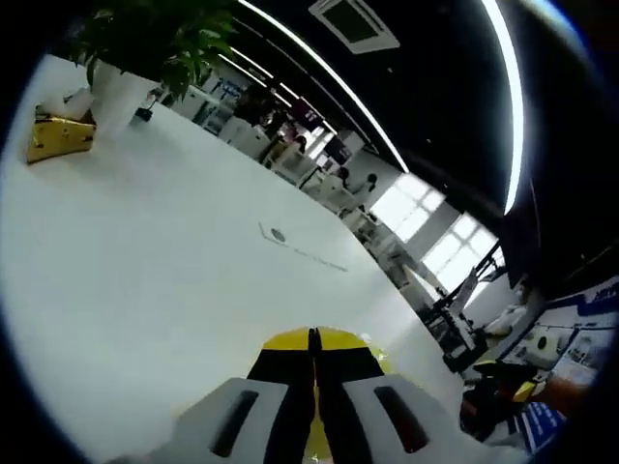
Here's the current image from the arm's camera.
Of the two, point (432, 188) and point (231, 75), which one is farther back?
Point (432, 188).
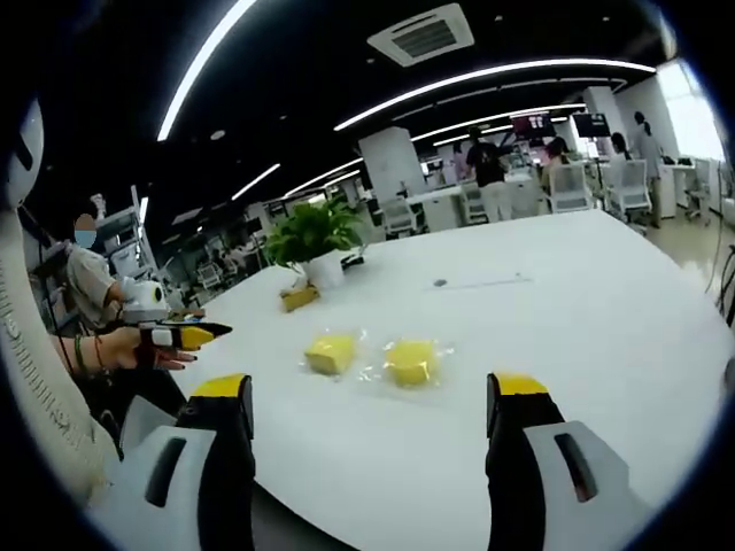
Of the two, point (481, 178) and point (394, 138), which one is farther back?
Point (394, 138).
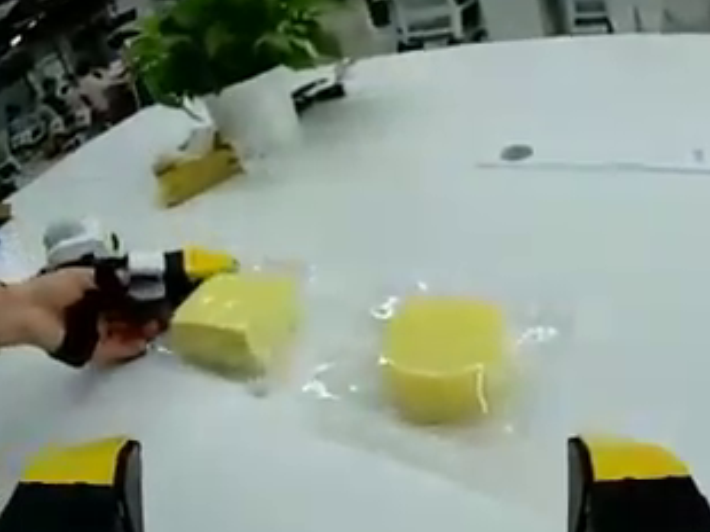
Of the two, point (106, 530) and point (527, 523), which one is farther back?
Point (527, 523).
